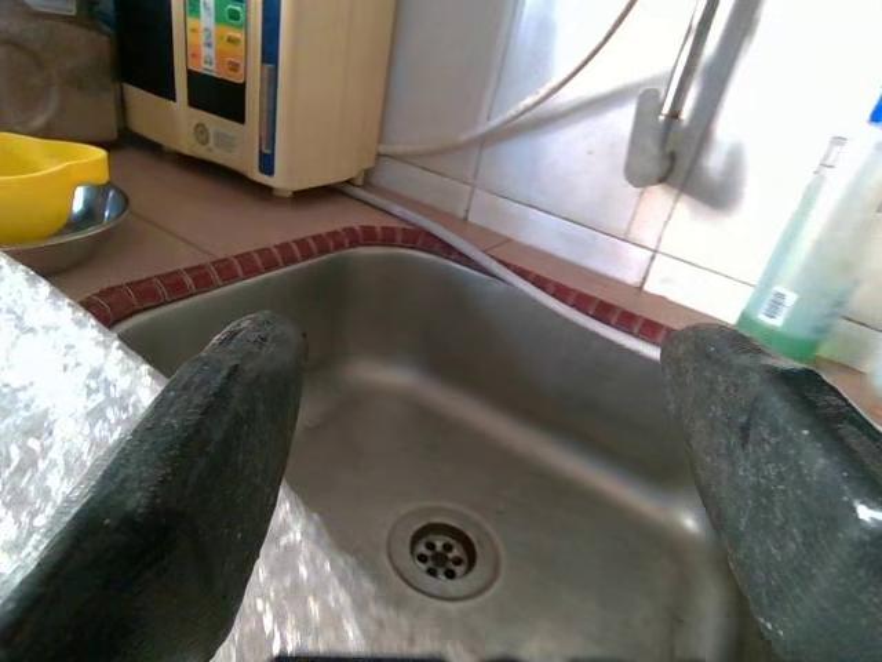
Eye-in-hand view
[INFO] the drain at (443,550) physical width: 81mm
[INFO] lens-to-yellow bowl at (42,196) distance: 307mm
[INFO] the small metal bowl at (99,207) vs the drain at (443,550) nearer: the small metal bowl
